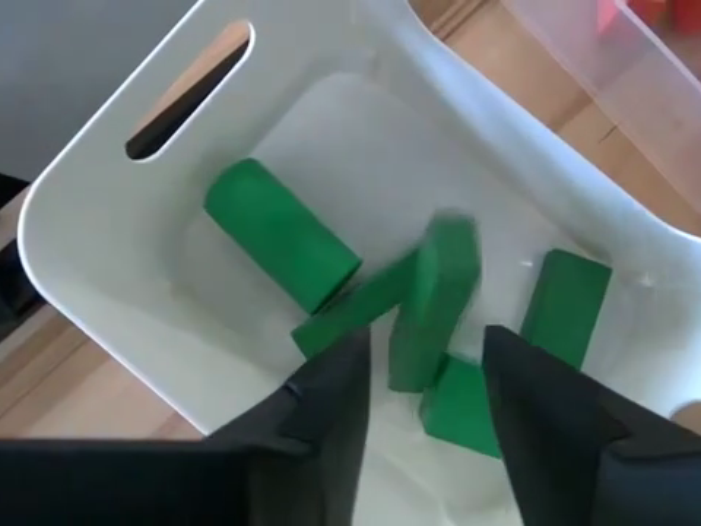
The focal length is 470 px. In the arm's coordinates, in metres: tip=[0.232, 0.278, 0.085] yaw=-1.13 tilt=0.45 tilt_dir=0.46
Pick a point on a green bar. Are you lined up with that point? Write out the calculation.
Green bar: at (431, 298)
Going straight down, the gripper lands at: (422, 338)
Gap right in the picture: about 0.002 m
Gap up in the picture: about 0.014 m
Picture right, in the arm's axes = (cos(yaw), sin(yaw)) = (cos(-1.13), sin(-1.13)) = (0.427, -0.904)
Picture up, in the arm's axes = (-sin(yaw), cos(yaw)) = (0.904, 0.427)
Move = gap right * picture right + gap up * picture up = 0.002 * (0.427, -0.904) + 0.014 * (0.904, 0.427) = (0.014, 0.004) m
Goal = tip + move = (0.232, 0.278) + (0.014, 0.004) = (0.246, 0.282) m
Length of the move = sqrt(0.014^2 + 0.004^2) = 0.015 m
Lined up (within 0.02 m)? 0.015 < 0.02, so yes
